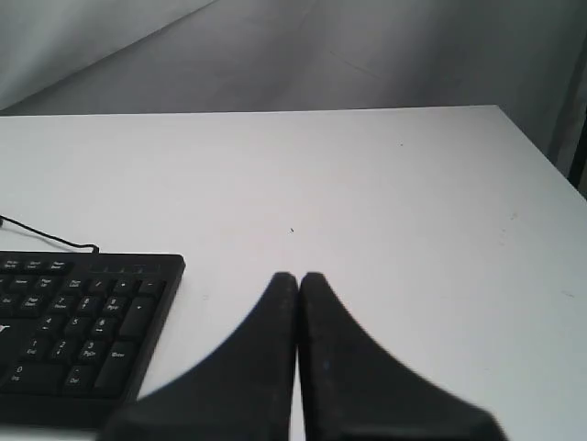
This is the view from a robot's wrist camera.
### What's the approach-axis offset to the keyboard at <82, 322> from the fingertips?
17.0 cm in the pointing direction.

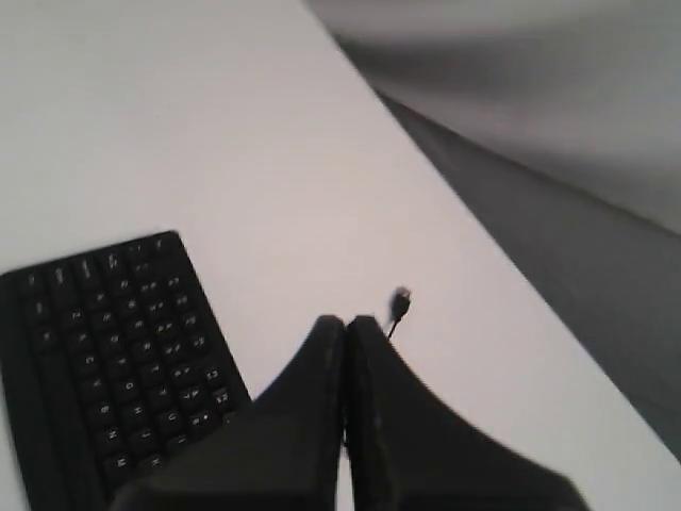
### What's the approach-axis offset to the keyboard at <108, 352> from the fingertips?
23.3 cm in the pointing direction.

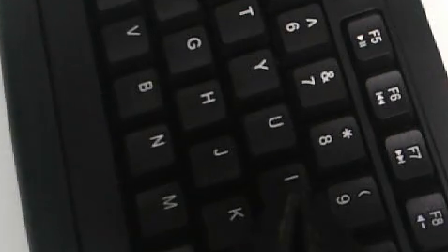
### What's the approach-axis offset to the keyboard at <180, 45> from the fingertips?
5.1 cm in the pointing direction.

